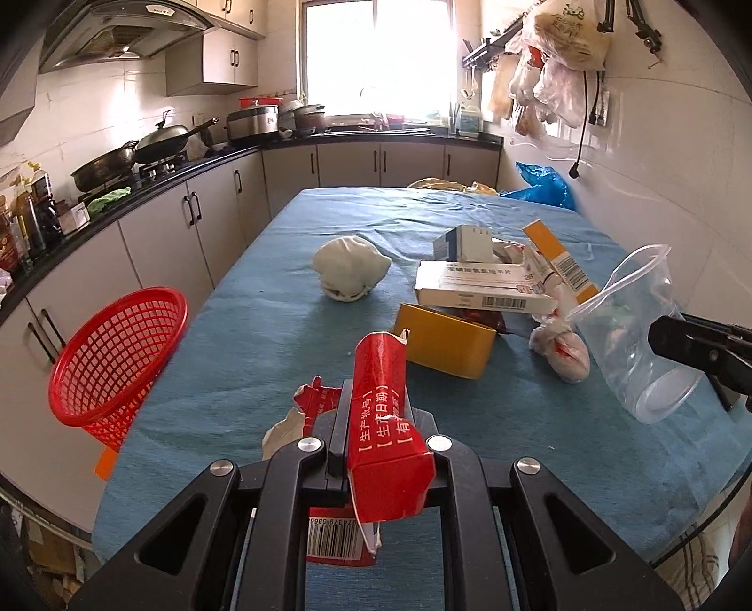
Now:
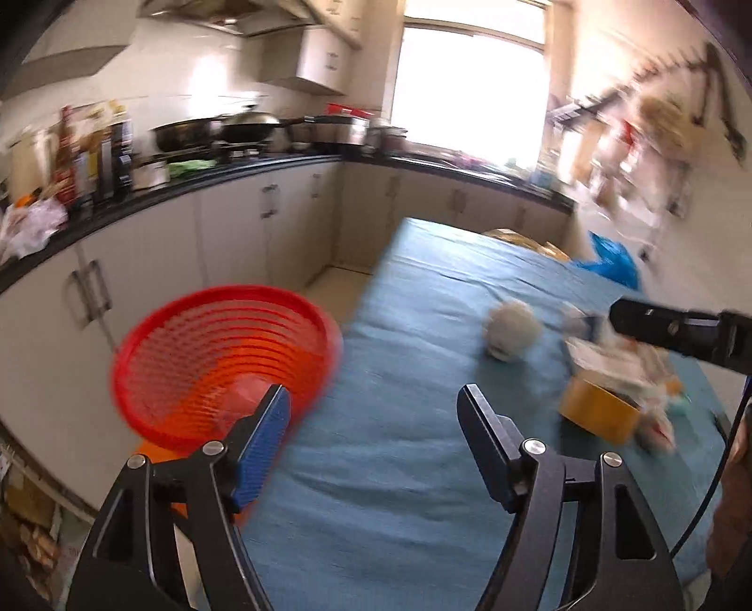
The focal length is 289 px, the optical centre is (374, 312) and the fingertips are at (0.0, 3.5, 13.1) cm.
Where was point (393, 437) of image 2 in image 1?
[212, 389]
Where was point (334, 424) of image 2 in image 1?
[169, 385]
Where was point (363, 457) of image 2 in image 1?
[184, 408]
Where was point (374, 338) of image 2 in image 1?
[217, 308]
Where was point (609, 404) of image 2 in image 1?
[435, 325]
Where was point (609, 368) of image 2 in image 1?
[471, 284]
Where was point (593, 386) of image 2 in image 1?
[409, 307]
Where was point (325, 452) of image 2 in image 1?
[158, 408]
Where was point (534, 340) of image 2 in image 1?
[378, 273]
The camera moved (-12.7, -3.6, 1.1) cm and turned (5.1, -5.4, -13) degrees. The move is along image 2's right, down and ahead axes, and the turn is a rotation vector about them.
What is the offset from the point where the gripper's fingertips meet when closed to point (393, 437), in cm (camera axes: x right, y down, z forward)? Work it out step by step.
Match in image 1: (212, 389)
Lens distortion: too large to triangulate
Depth by eye ≈ 17.6 cm
Right of the camera ≈ 1.2 cm
Down from the camera ≈ 8.2 cm
From the fingertips = (right, down, depth) - fingertips = (1.2, 8.2, 17.6) - (0.0, 3.5, 13.1) = (1.2, 4.7, 4.5) cm
Is that point where the fingertips would close? no
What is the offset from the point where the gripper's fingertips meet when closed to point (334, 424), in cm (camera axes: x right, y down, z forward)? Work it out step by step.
Match in image 1: (169, 385)
Lens distortion: too large to triangulate
Depth by eye ≈ 17.8 cm
Right of the camera ≈ -2.6 cm
Down from the camera ≈ 7.4 cm
From the fingertips = (right, down, depth) - fingertips = (-2.6, 7.4, 17.8) - (0.0, 3.5, 13.1) = (-2.6, 3.9, 4.7) cm
Is that point where the fingertips would close? no
